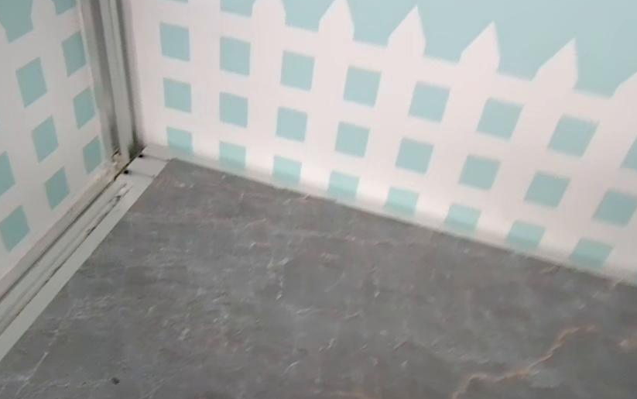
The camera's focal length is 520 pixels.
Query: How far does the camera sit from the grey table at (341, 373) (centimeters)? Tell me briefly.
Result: I'd estimate 34.4 centimeters.
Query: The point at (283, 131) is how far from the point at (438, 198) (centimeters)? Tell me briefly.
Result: About 16.1 centimeters.
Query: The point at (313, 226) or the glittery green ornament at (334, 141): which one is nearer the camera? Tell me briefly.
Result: No glittery green ornament in view, so I can't say.
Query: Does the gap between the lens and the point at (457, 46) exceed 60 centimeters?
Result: no
